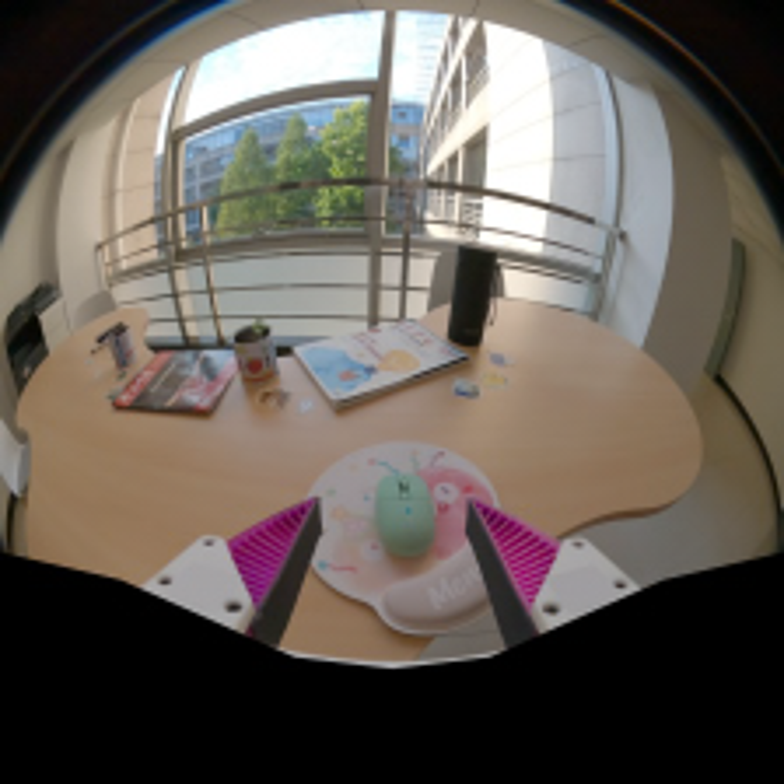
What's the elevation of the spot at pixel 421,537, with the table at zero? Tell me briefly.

It's 30 millimeters up.

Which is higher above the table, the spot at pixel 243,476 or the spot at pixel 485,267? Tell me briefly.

It's the spot at pixel 485,267.

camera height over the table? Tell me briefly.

It's 297 millimeters up.

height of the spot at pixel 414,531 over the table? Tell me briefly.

Its height is 34 millimeters.

